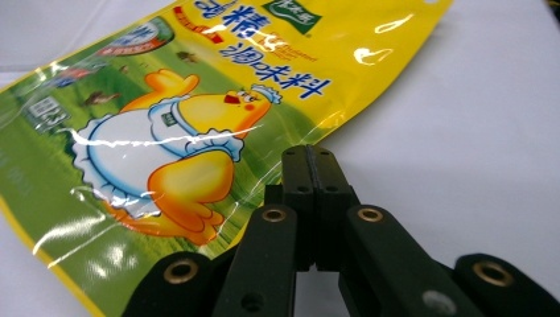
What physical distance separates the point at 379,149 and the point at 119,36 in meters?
0.178

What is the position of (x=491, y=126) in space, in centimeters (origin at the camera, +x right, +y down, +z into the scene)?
(10.7, -1.6, 14.3)

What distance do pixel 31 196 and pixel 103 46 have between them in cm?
10.8

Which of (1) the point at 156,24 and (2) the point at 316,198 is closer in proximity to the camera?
(2) the point at 316,198

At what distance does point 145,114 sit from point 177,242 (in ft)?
0.249

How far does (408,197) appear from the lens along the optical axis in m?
0.132

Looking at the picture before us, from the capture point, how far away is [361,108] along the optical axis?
138 millimetres

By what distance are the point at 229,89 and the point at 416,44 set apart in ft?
0.348

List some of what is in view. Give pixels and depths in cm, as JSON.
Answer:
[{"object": "pouch", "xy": [164, 132], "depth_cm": 13.8}]

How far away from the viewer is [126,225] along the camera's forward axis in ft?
0.355

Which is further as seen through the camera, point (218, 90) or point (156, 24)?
point (156, 24)

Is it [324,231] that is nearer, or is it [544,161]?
[324,231]

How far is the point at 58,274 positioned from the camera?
0.110 meters

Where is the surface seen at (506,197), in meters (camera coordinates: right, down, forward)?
(0.101, 0.018, 0.127)

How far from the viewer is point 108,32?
0.670 ft

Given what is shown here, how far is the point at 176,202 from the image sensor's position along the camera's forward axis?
0.362 feet

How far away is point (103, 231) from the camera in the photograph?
107mm

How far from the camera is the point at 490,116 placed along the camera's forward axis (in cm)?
14.5
